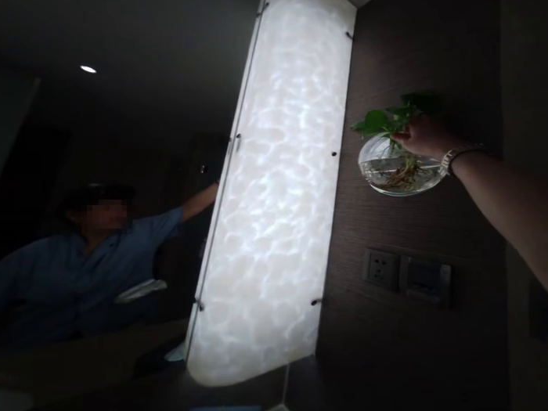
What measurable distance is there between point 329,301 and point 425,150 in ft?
1.659

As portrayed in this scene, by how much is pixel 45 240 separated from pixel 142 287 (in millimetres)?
391

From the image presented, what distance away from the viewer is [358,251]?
0.540 m

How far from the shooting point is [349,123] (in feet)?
2.021

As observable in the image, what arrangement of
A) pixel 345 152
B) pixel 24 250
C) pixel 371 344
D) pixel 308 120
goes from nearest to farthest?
pixel 371 344, pixel 308 120, pixel 345 152, pixel 24 250

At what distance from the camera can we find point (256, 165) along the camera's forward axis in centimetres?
53.2

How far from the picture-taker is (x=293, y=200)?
0.566 m

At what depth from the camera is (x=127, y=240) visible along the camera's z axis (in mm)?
1056

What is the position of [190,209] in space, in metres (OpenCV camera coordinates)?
(-0.365, 0.016, 1.195)

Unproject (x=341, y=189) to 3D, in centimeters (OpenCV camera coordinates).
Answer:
(17.6, -5.4, 62.2)

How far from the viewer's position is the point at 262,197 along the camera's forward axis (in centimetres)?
53.3

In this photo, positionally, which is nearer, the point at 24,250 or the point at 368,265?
the point at 368,265

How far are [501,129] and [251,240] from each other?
514 mm

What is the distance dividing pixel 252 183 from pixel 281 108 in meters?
0.238

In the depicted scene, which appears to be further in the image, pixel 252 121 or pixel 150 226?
pixel 150 226

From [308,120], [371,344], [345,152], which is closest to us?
[371,344]

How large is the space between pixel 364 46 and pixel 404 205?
0.612 meters

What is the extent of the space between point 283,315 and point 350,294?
0.155m

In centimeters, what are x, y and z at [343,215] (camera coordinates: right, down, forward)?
(17.2, 3.2, 59.8)

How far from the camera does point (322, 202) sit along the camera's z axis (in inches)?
24.07

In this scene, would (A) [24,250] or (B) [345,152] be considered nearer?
(B) [345,152]

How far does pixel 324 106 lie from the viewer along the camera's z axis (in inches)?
23.49

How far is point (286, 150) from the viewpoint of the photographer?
55.1 cm
